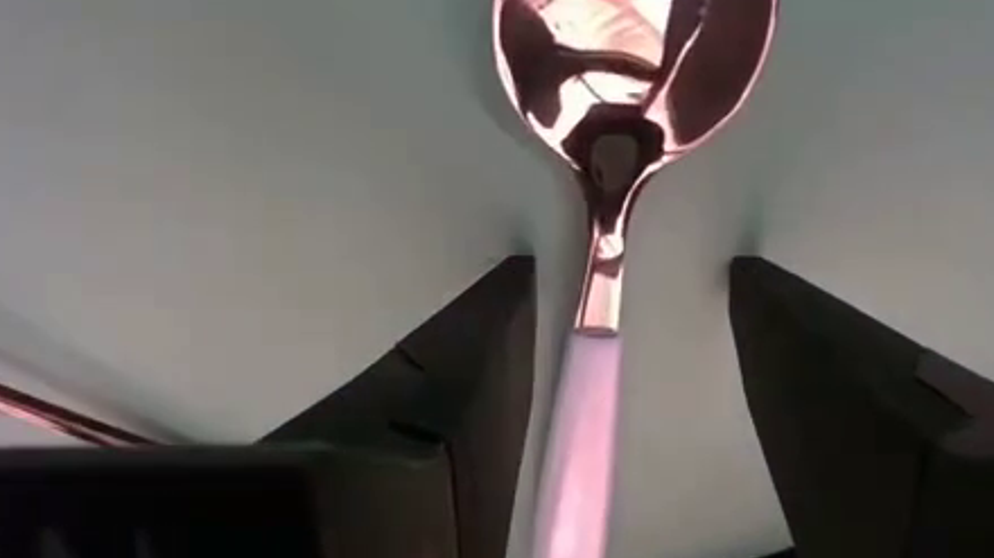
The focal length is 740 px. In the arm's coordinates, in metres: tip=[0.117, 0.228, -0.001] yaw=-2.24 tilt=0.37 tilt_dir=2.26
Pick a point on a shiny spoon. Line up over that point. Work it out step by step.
Shiny spoon: pixel (635, 3)
Going straight down, the gripper lands at: (653, 276)
Gap right in the picture ≈ -0.006 m
Gap up in the picture ≈ 0.044 m
Picture right, in the arm's axes = (cos(yaw), sin(yaw)) = (cos(-2.24), sin(-2.24)) = (-0.620, -0.784)
Picture up, in the arm's axes = (-sin(yaw), cos(yaw)) = (0.784, -0.620)
Move = gap right * picture right + gap up * picture up = -0.006 * (-0.620, -0.784) + 0.044 * (0.784, -0.620) = (0.038, -0.023) m
New position = tip + move = (0.117, 0.228) + (0.038, -0.023) = (0.155, 0.205) m
Distance to move = sqrt(0.038^2 + (-0.023)^2) = 0.044 m
Lined up before the move (within 0.02 m)? 0.044 >= 0.02, so no
